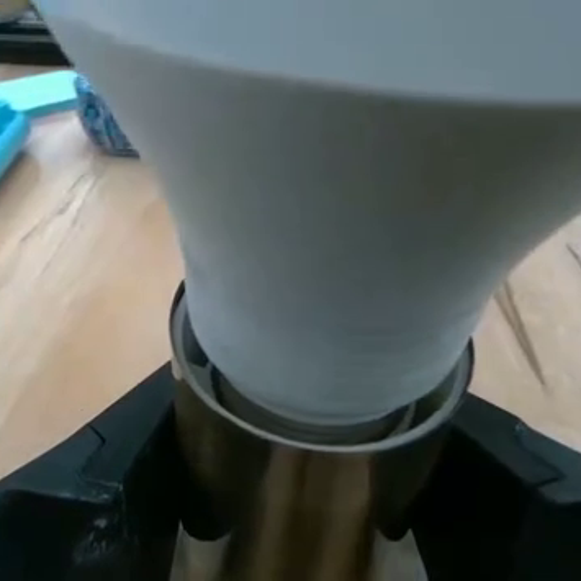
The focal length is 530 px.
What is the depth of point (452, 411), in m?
0.072
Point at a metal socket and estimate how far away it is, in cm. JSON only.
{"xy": [301, 499], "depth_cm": 7.0}
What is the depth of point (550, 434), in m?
0.145
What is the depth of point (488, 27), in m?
0.038
